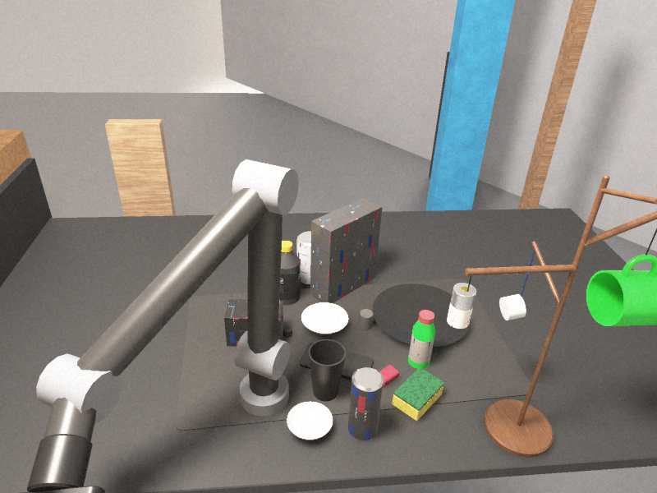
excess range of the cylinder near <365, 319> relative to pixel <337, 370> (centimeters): 20.1
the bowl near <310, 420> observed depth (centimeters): 93.5
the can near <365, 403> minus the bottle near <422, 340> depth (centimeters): -16.2
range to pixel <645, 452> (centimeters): 90.8
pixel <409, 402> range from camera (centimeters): 93.9
